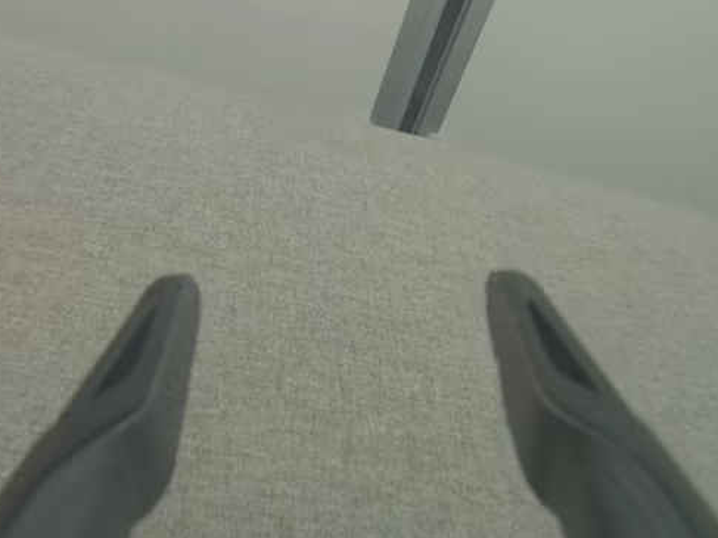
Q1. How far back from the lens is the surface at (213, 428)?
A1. 186 mm

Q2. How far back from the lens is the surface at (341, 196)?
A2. 300 mm

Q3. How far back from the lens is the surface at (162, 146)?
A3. 295 mm

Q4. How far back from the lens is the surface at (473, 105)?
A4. 690 mm

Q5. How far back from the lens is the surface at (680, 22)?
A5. 642 mm

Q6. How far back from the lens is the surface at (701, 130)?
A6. 706 mm

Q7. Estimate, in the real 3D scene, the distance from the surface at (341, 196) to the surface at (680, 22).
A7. 491 mm

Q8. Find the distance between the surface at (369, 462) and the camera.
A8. 192 mm

